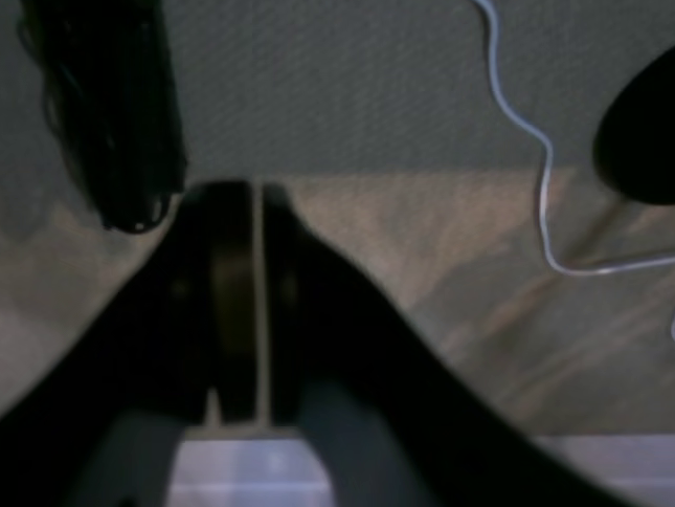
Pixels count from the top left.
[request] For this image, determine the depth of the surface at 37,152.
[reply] It's about 615 millimeters away.
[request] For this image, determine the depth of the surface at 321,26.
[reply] It's about 589 millimeters away.
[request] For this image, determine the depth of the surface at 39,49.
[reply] It's about 544 millimeters away.
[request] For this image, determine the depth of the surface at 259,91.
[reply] It's about 618 millimeters away.
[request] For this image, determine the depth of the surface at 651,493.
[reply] It's about 1160 millimeters away.
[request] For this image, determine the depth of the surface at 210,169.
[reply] It's about 666 millimeters away.
